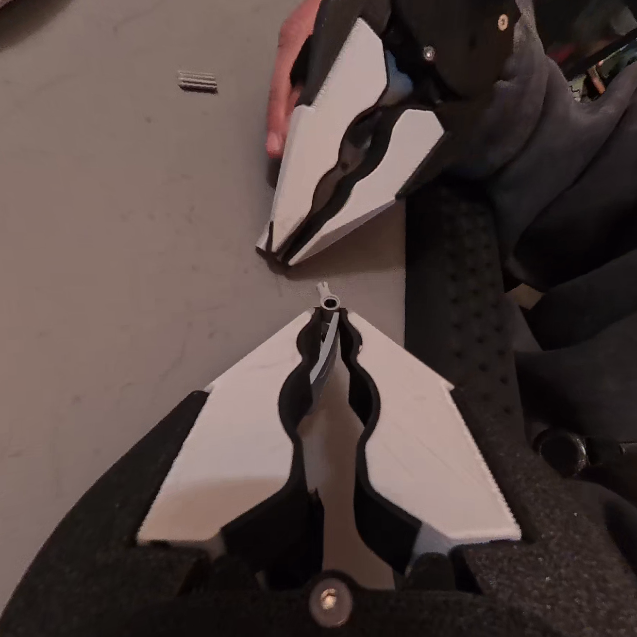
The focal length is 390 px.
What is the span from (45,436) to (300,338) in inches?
3.35

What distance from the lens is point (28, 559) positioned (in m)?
0.107

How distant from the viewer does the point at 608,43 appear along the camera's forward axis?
3.445ft

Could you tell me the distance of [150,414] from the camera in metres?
0.142

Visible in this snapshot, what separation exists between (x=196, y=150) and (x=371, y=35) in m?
0.099

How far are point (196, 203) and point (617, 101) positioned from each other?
0.366m

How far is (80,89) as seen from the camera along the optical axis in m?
0.187

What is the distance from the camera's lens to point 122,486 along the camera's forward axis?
0.231 feet

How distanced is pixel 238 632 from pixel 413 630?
2.2cm

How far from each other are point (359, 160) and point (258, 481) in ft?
0.730

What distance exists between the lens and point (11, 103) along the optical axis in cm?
16.5

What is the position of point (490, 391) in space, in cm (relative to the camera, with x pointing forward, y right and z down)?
(24.2, 11.1, 4.8)

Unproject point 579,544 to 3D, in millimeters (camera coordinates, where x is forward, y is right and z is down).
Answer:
(57, 42, 36)

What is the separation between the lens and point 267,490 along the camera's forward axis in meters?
0.068

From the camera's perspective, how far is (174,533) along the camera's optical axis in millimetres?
62

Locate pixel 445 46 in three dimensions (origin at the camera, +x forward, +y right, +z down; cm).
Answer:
(18.4, 5.8, -12.0)

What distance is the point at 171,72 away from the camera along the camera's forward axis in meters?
0.226
